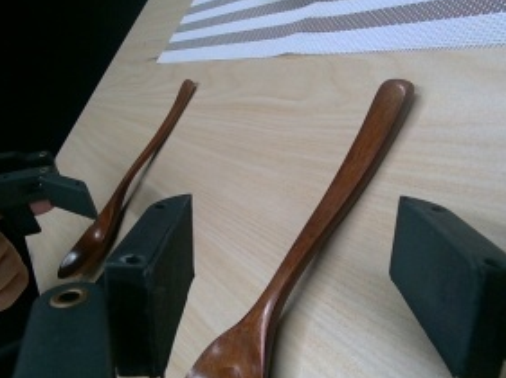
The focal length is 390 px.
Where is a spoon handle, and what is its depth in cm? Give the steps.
Location: (386, 114)
Opposite edges: (266, 321), (405, 82)
Size in pixels = √((405 - 266)² + (321 - 82)²) = 276 px
Real size ≈ 10.8 cm
Distance from the camera = focal length × real size / size in pixels = 390 × 10.8 / 276 = 15.3 cm
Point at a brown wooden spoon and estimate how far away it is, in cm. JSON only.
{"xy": [227, 377], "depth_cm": 14.9}
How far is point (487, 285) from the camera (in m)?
0.07
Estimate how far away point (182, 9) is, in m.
0.44
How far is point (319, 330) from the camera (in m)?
0.14
